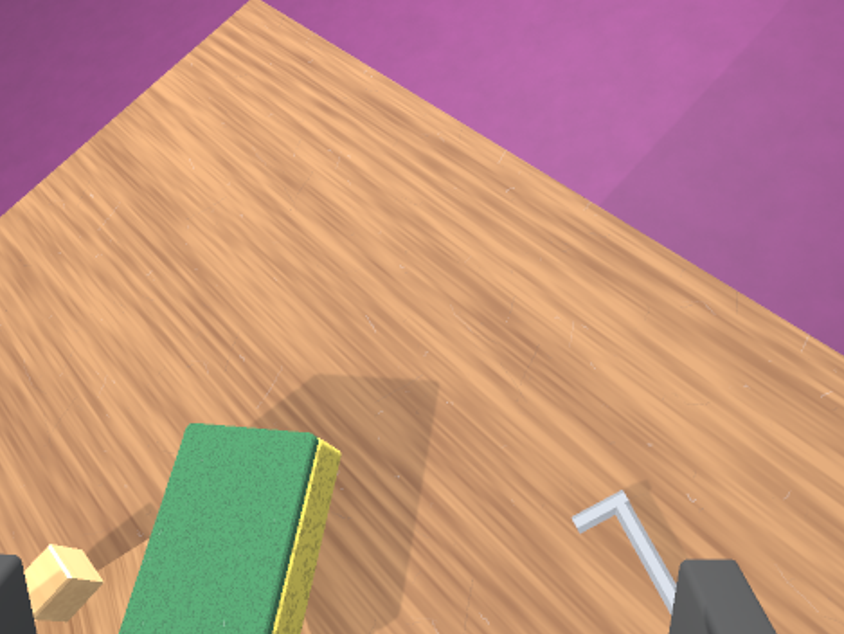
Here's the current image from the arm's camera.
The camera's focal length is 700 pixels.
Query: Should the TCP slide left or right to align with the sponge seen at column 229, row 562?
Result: left
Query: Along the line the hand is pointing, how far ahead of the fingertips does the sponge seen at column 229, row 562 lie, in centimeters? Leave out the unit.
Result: 17.5
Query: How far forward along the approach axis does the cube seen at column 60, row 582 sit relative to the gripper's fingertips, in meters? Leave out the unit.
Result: 0.196
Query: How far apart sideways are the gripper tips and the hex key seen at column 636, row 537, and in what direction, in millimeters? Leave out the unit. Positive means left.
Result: -88
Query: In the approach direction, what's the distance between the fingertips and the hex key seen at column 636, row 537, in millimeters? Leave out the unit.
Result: 165
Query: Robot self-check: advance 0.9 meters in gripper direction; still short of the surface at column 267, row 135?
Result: no
